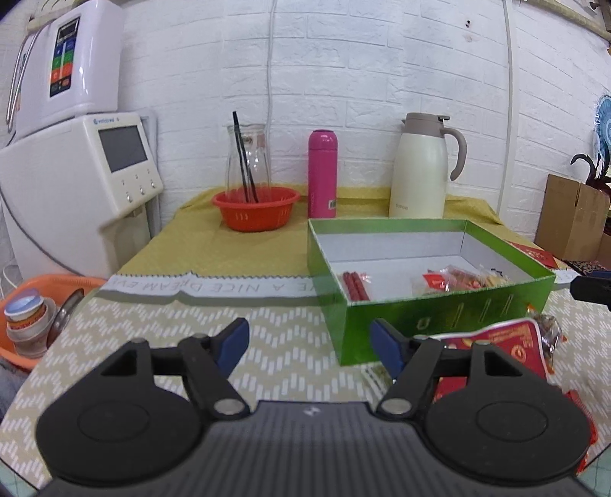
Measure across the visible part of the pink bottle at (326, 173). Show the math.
True size ≈ 6.2 cm
Edge pixels: (308, 173), (337, 173)
Apparent size = 337 - 308 = 29 px
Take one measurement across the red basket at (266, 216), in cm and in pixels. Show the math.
True size ≈ 14.1 cm
Edge pixels: (221, 214), (292, 206)
Apparent size = √((292 - 221)² + (214 - 206)²) = 71 px
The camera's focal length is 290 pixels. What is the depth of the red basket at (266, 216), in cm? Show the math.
Distance from the camera = focal length · true size / apparent size = 290 · 14.1 / 71 = 57.6 cm
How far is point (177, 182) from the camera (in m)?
0.65
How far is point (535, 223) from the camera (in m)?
0.75
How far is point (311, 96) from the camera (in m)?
0.59
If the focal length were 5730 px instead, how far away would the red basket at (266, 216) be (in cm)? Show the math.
Distance from the camera = focal length · true size / apparent size = 5730 · 14.1 / 71 = 1137.9 cm
